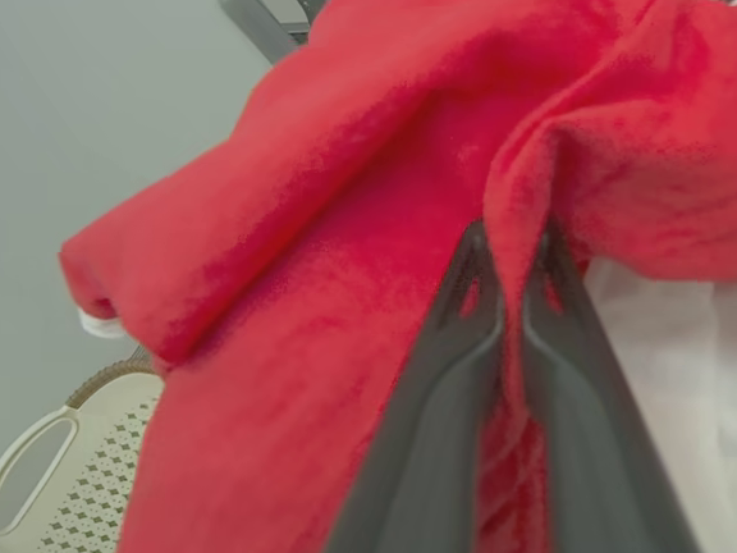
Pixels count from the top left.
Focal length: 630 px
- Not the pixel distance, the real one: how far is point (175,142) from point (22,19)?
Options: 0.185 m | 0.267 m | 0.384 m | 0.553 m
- 0.185 m
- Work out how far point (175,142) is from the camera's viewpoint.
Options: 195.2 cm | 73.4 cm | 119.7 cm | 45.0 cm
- 73.4 cm
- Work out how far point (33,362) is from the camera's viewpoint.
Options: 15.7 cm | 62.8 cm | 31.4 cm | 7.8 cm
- 62.8 cm
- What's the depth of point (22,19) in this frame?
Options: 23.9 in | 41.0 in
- 23.9 in
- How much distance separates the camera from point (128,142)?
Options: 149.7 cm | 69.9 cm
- 69.9 cm
